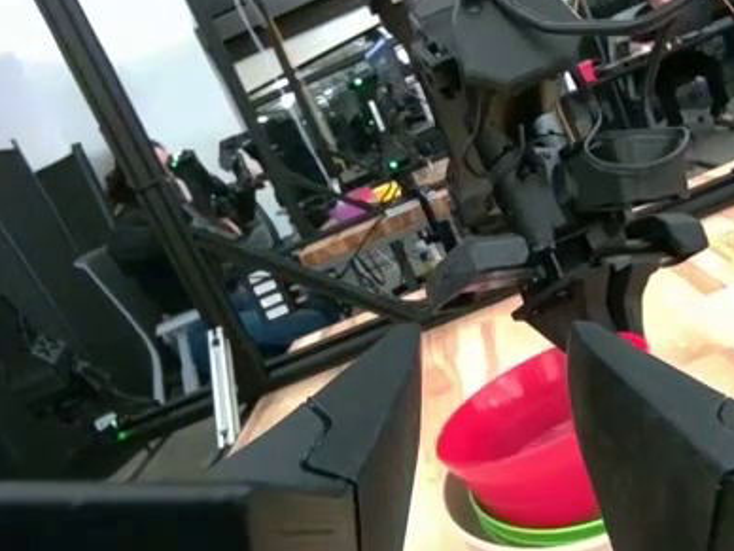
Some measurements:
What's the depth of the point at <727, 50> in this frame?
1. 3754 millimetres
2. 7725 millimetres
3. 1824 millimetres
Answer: 1. 3754 millimetres
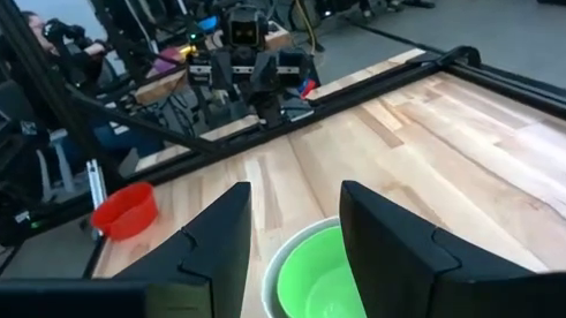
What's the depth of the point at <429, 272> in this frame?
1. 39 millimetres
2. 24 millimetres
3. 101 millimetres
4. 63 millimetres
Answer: 4. 63 millimetres
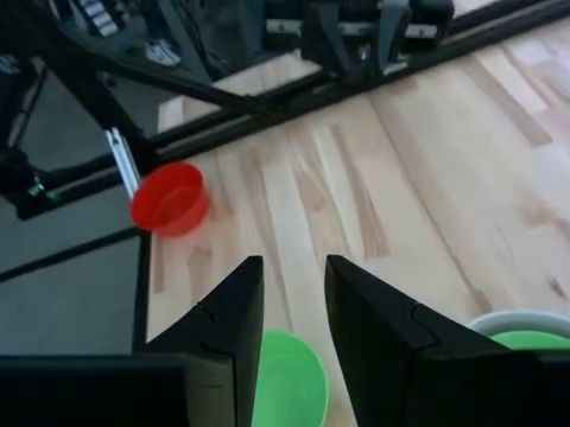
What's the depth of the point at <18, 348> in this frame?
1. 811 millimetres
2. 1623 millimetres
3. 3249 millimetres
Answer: 2. 1623 millimetres
